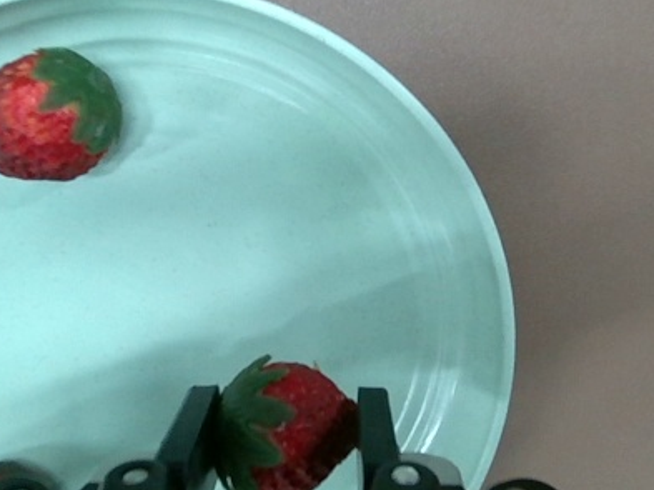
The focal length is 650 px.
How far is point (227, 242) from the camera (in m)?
0.183
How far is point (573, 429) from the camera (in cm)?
20.9
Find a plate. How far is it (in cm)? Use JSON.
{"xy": [282, 207], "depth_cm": 18.3}
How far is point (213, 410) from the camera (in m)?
0.154
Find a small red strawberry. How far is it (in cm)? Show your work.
Position in the image: (49, 107)
Edge pixels: (48, 49), (48, 179)
Apparent size = 179 − 49 = 130 px
Physical size ≈ 3.1 cm
Depth = focal length × physical size ÷ apparent size = 650 × 3.1 ÷ 130 = 15.5 cm
